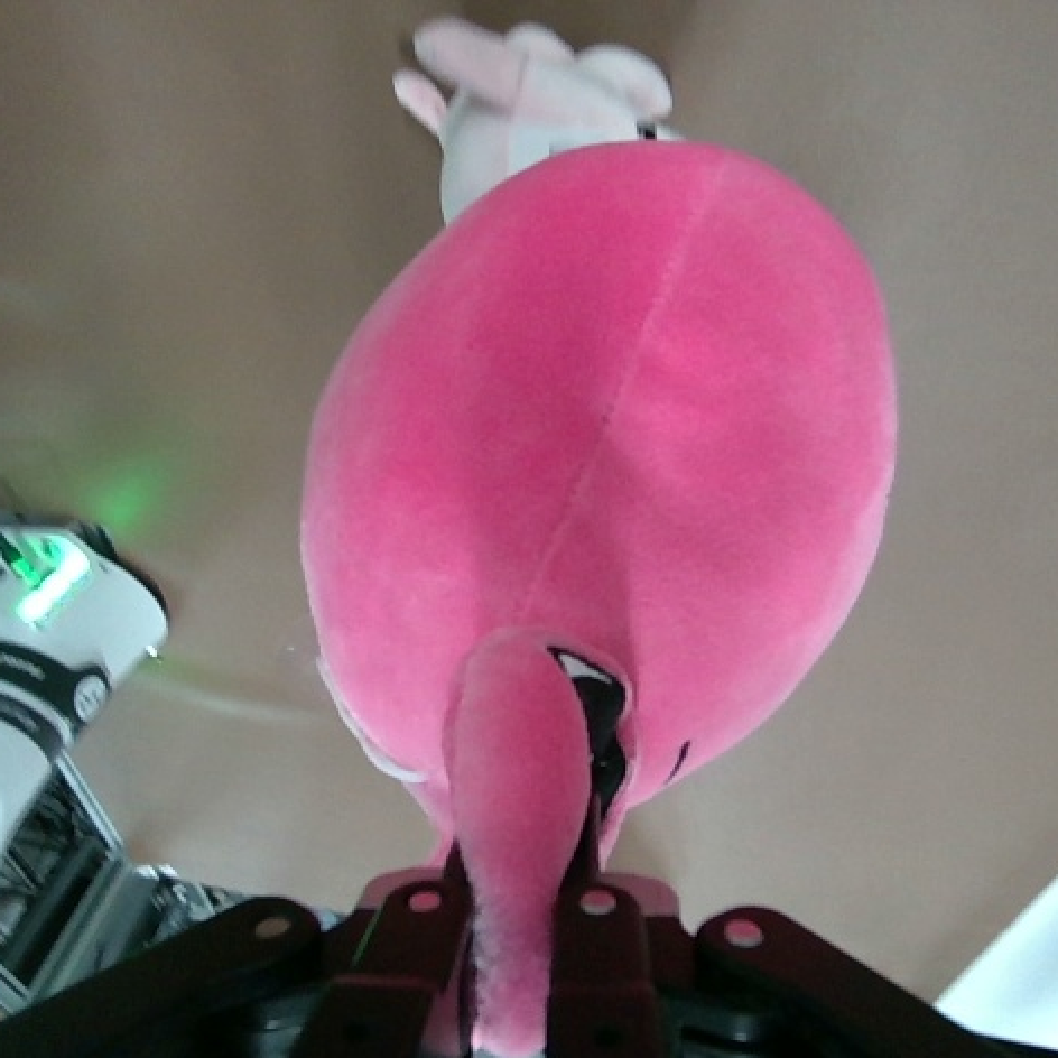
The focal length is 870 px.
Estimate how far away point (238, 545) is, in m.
0.77
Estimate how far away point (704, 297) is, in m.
0.17
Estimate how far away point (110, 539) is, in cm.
79.5
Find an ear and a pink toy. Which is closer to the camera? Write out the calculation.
Ear: pixel (617, 66), depth ≈ 43.1 cm
Pink toy: pixel (604, 460), depth ≈ 16.1 cm
Comparison: 16.1 < 43.1
Closer to the camera: pink toy
